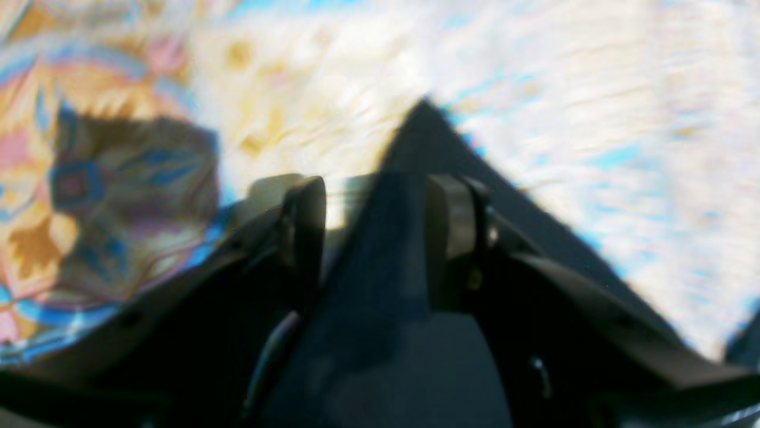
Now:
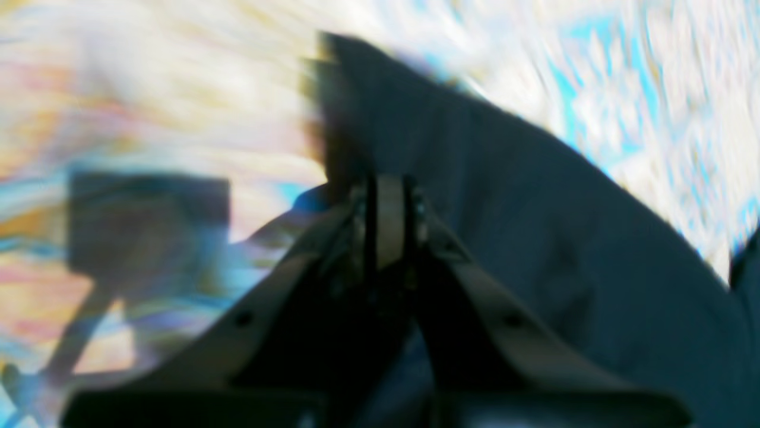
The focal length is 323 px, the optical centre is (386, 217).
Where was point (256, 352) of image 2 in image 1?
on the gripper
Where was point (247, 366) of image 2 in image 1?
on the gripper
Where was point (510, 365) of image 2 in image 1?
on the gripper
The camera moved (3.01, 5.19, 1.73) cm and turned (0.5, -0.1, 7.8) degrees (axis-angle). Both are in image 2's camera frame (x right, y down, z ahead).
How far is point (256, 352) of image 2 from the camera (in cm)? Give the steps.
Match in image 1: it moves with the camera, so can't triangulate
Depth ≈ 5.6 cm
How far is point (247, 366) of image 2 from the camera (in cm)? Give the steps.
Match in image 1: it moves with the camera, so can't triangulate
Depth ≈ 5.3 cm
